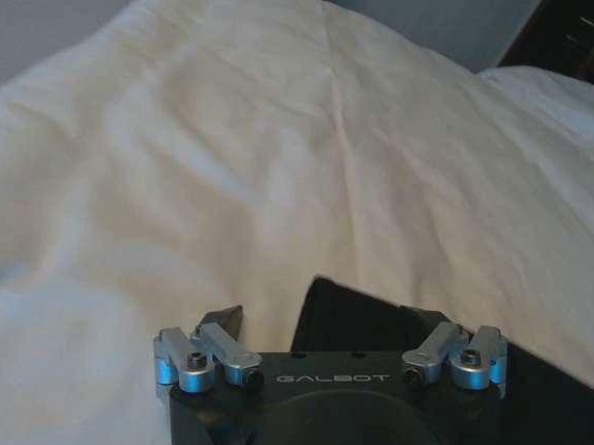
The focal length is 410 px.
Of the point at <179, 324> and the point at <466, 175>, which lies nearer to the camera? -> The point at <179, 324>.
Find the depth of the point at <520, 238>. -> 43.6 cm.
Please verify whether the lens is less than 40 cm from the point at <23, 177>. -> Yep.
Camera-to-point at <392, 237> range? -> 32.2 cm.
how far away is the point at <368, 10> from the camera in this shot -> 296.8 cm.
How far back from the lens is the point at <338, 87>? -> 55.6 cm.
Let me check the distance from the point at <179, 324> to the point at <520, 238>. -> 38.0 cm.
